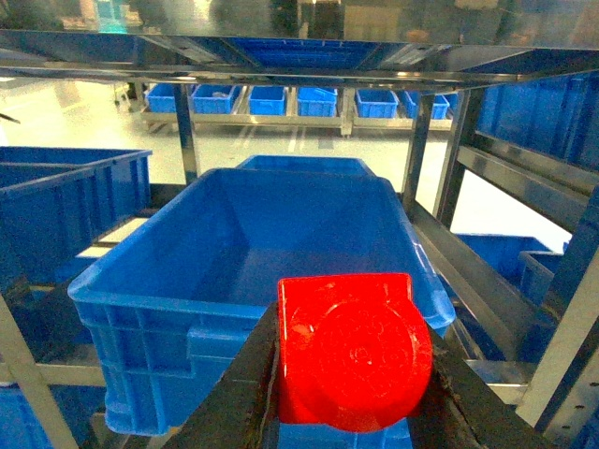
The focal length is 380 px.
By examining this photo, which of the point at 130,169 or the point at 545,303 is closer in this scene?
the point at 545,303

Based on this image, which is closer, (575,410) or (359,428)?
(359,428)

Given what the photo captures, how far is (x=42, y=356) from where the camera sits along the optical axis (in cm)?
47.7

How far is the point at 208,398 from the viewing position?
0.216 feet

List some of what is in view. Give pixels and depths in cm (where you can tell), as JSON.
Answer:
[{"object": "red block", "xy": [352, 348], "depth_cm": 7.0}, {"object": "dark blue ribbed crate", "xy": [281, 242]}]

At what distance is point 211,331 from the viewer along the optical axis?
29.2 cm

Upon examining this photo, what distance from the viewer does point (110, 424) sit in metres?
0.354

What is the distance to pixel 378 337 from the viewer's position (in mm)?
70

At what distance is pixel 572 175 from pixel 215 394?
0.762 metres

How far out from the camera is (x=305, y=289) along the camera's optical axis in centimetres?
7.7

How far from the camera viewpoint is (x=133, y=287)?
15.53 inches

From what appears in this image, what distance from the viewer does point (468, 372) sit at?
75mm

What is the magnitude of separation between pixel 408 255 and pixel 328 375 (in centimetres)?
39.3

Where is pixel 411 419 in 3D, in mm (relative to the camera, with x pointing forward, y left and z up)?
(82, -24, -40)

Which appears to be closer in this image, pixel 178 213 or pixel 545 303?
pixel 545 303

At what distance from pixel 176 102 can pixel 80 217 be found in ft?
1.405

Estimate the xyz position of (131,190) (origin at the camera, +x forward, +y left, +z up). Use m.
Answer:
(1.004, 0.457, 0.118)
